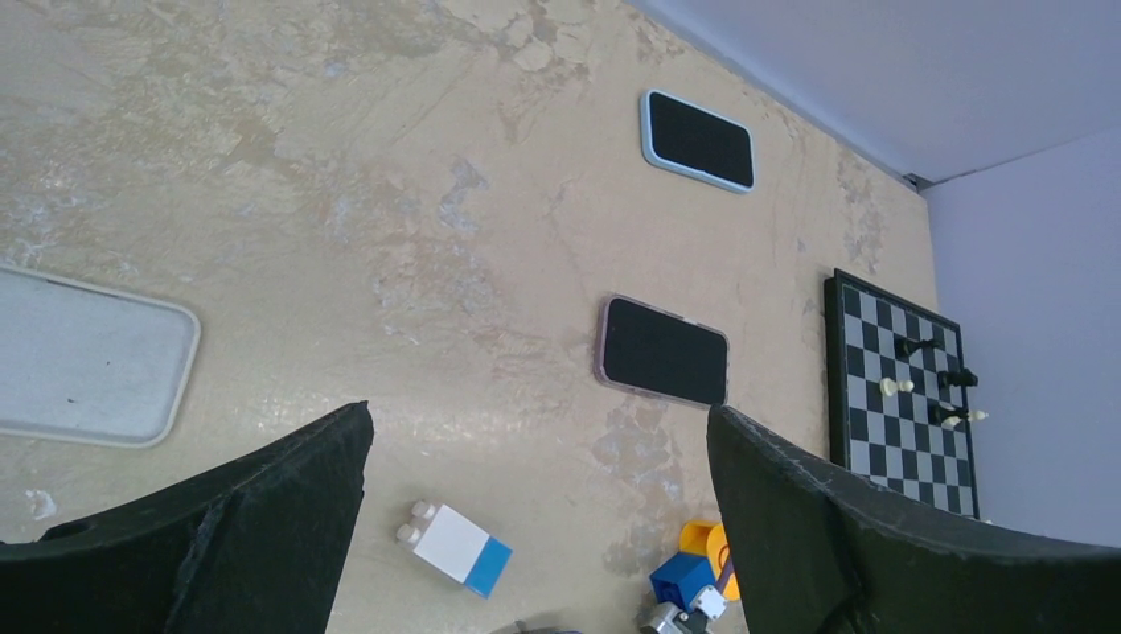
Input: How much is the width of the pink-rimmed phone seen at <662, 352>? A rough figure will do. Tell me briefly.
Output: About 3 inches, judging by the image.
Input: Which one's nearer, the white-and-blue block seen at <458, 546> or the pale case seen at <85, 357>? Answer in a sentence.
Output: That's the pale case.
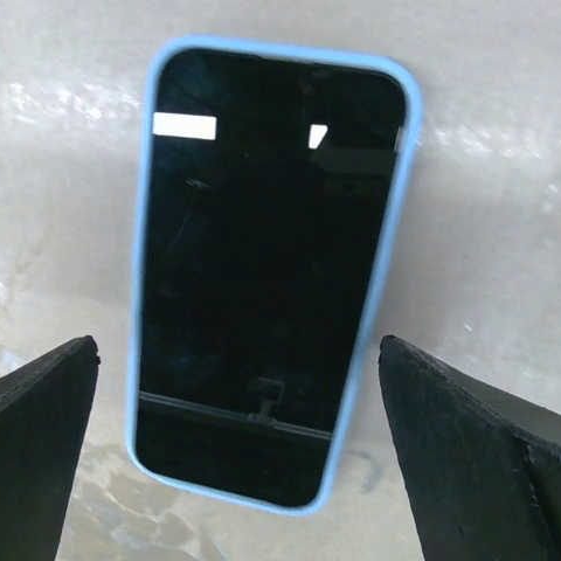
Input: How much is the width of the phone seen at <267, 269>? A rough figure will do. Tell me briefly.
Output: About 3 inches, judging by the image.
